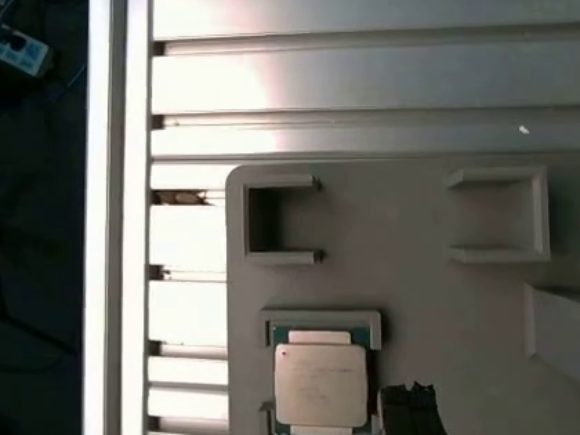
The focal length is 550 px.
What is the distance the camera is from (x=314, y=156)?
264 mm

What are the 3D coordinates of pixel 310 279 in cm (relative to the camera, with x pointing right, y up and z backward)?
(0.9, -2.9, -25.8)

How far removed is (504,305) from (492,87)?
9.7cm

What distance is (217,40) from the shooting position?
271mm

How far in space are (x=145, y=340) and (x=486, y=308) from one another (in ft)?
0.538

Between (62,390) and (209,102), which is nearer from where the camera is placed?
(209,102)

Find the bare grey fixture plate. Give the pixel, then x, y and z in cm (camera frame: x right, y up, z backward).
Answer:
[419, 227], at (5.8, -0.4, -25.0)

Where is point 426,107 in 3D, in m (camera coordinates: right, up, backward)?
(0.062, 0.051, -0.255)

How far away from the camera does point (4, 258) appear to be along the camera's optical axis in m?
1.166

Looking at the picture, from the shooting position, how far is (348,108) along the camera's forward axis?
260mm

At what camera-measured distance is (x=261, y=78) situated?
0.267 metres

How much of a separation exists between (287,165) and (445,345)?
10.9 centimetres

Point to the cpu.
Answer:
[318, 385]

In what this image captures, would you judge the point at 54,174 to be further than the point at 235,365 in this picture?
Yes

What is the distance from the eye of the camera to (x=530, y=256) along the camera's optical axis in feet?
0.688

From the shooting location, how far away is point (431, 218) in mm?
249

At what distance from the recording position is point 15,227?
1161 mm

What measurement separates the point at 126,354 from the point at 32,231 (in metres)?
0.997

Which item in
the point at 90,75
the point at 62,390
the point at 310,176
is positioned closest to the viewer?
the point at 310,176
